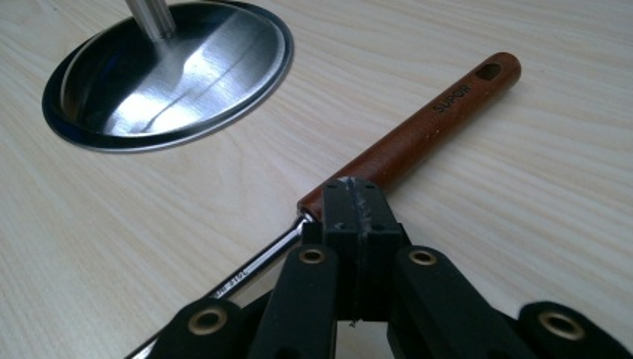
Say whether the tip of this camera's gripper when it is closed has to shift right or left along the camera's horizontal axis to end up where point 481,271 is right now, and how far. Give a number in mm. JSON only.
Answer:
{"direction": "right", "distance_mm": 47}

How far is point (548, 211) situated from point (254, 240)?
0.111 meters

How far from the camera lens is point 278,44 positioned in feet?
0.639

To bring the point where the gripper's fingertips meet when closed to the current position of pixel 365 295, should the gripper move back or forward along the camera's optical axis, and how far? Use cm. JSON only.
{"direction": "back", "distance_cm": 3.7}

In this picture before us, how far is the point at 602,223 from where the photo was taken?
115 mm

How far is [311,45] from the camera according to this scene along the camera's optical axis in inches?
7.78

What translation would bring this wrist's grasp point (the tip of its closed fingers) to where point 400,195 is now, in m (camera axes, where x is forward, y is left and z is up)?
(0.012, -0.024, 0.000)

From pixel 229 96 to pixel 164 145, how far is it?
42 millimetres

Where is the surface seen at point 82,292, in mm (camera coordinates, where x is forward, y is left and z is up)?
(117, 85, -41)

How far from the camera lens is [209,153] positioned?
15.2 centimetres

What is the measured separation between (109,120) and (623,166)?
0.236m

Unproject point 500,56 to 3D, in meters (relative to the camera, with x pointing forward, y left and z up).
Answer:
(0.151, -0.086, 0.057)

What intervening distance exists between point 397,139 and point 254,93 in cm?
9.1

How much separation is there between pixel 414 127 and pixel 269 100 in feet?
0.266

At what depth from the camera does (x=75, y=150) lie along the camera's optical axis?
16.2 cm

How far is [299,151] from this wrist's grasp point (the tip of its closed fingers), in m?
0.043

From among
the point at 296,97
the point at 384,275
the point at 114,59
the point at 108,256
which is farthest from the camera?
the point at 114,59

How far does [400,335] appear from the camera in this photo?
6.8cm

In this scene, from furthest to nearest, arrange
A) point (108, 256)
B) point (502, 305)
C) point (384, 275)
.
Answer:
point (108, 256), point (502, 305), point (384, 275)

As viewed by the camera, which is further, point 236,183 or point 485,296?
point 236,183

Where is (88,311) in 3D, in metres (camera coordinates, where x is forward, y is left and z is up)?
(0.113, 0.080, -0.047)

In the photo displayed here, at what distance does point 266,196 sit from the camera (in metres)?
0.135

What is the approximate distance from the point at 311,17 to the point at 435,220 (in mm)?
163

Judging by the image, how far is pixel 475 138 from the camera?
14.4 centimetres

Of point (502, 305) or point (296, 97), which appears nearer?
point (502, 305)

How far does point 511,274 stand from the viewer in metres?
0.108

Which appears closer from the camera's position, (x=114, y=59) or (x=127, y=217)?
(x=127, y=217)
